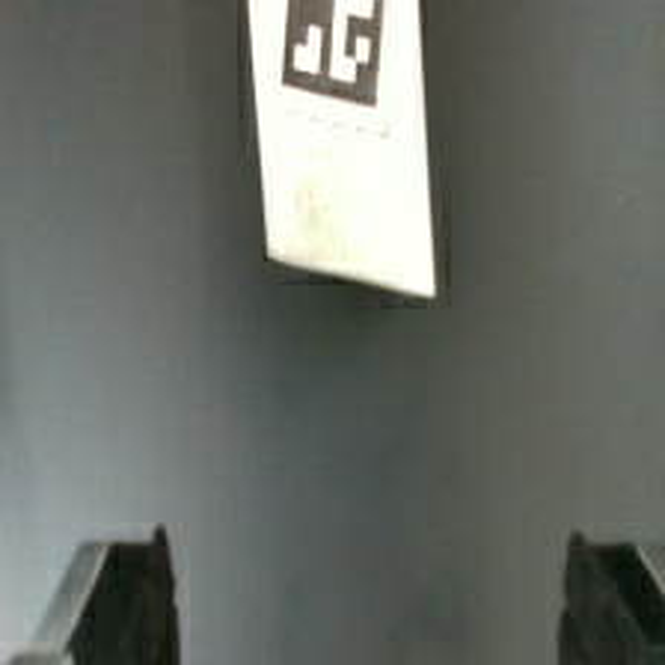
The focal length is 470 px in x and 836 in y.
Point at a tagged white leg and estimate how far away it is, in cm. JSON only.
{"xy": [351, 155], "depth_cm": 9.6}
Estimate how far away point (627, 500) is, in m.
0.133
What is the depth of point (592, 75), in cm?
13.0
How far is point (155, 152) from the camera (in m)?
0.132
